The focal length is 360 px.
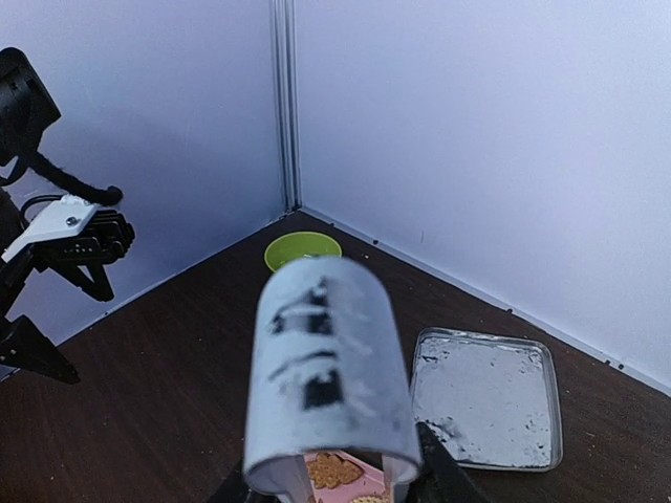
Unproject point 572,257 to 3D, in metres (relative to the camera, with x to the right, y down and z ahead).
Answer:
(0.316, 0.011, 0.413)

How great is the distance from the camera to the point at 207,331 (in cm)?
45.7

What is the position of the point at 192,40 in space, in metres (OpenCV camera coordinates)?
(-0.232, -0.327, 0.458)

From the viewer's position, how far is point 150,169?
1.634 feet

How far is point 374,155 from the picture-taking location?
0.576 metres

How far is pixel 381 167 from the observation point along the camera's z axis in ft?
1.897

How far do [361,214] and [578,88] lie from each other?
0.430 m

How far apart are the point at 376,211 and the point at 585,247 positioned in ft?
1.162

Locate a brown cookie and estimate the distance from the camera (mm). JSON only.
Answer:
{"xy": [336, 469], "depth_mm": 298}

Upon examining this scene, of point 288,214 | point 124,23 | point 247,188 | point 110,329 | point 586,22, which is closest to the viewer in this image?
point 586,22

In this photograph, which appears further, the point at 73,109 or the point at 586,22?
the point at 73,109

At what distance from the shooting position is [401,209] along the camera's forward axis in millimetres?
589

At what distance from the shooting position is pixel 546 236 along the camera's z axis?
0.431 metres

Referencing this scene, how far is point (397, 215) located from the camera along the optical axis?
599 mm

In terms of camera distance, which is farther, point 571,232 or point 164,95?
point 164,95

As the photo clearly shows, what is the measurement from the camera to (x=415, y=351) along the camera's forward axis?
0.432m

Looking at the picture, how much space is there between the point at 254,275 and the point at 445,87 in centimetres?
40.3

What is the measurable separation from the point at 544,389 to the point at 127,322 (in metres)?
0.584
